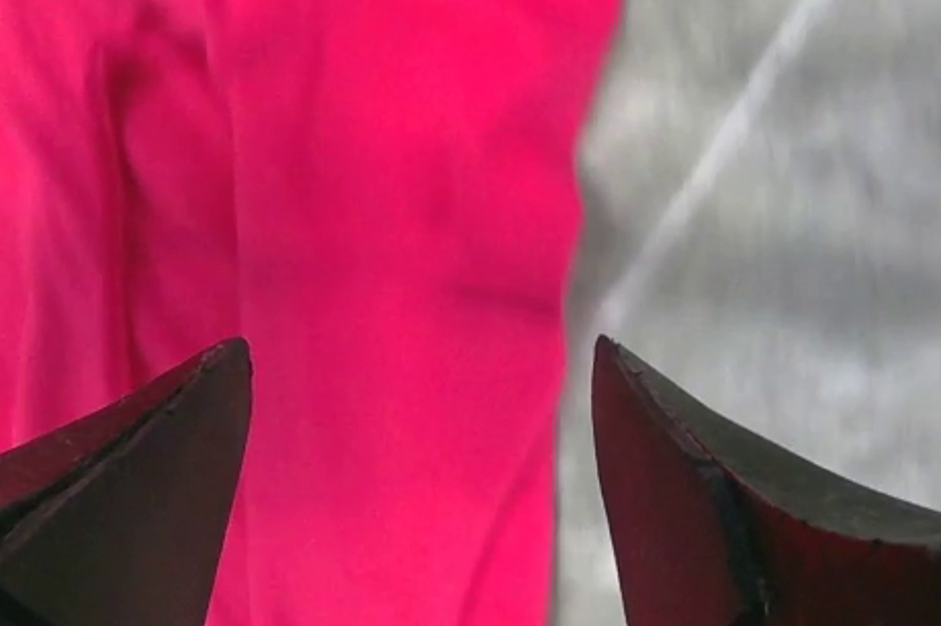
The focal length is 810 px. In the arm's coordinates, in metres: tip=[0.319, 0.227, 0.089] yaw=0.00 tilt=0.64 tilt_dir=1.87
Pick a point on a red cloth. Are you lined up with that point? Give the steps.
Red cloth: at (209, 54)
Where the gripper would land if lowered vertically: (485, 263)
Error right in the image ≈ -0.071 m
Error up in the image ≈ 0.054 m
Image right, in the arm's axes = (cos(yaw), sin(yaw)) = (cos(0.00), sin(0.00)) = (1.000, 0.000)
Image up, in the arm's axes = (-sin(yaw), cos(yaw)) = (0.000, 1.000)
Move = error right · image right + error up · image up = -0.071 · (1.000, 0.000) + 0.054 · (0.000, 1.000) = (-0.071, 0.054) m
Target = tip + move = (0.319, 0.227) + (-0.071, 0.054) = (0.248, 0.281) m
Distance to move = √((-0.071)² + 0.054²) = 0.089 m
Lined up (within 0.02 m)? 0.089 ≥ 0.02, so no
